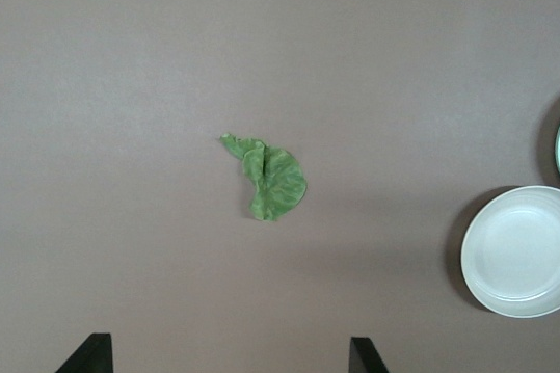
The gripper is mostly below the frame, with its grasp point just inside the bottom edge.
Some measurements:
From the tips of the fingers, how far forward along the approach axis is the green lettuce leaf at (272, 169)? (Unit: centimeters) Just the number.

42.8

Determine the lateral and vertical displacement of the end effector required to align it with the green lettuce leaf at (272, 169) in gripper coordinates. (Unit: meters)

right 0.033, then up 0.076

